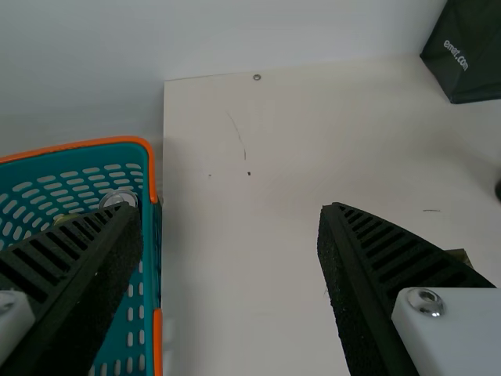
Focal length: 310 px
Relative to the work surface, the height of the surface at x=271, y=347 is 0 inches.
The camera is 15 inches above the work surface.
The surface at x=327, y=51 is 1 inch above the work surface.
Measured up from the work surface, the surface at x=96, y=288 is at 12 inches.
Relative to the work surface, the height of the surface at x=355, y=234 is 11 inches.
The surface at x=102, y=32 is 4 inches above the work surface.
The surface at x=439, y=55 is 1 inch above the work surface.
